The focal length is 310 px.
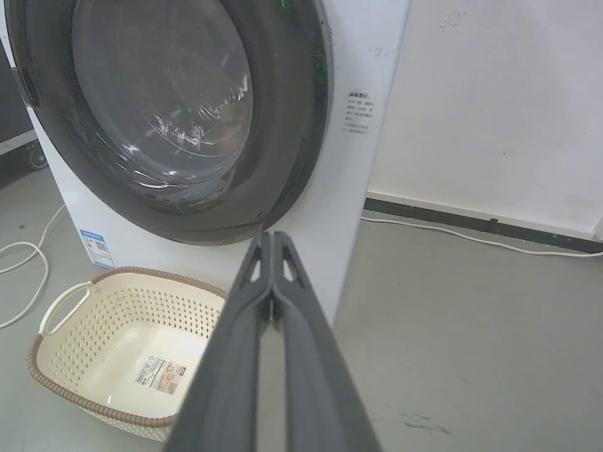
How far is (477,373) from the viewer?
63.9 cm

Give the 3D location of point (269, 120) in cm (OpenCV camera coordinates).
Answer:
(-3.9, -12.5, 36.2)

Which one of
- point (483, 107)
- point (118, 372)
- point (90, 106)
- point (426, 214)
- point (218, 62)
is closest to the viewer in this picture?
point (218, 62)

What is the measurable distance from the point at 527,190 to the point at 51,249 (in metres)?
1.357

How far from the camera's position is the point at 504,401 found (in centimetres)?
59.8

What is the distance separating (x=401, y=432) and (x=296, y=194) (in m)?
0.453

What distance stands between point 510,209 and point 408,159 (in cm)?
32.8

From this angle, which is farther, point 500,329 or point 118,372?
point 500,329

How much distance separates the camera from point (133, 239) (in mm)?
617

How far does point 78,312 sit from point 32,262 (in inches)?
16.55

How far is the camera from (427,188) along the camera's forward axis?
3.214 ft

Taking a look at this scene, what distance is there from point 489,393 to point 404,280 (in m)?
0.295

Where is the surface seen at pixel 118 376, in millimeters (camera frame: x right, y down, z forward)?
(-345, 287, 540)

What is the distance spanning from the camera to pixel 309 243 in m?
0.500

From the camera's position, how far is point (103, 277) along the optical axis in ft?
1.781

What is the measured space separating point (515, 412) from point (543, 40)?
0.780 m

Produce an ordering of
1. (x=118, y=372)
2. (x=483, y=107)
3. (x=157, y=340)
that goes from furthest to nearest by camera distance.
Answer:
(x=483, y=107)
(x=157, y=340)
(x=118, y=372)

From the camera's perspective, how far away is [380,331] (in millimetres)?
698

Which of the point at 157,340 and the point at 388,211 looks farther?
the point at 388,211

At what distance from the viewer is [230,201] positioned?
440 millimetres

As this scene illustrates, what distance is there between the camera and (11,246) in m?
0.789

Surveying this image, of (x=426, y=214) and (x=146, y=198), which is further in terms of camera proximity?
(x=426, y=214)

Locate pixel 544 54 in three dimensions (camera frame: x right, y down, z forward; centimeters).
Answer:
(55.0, -39.0, 73.2)
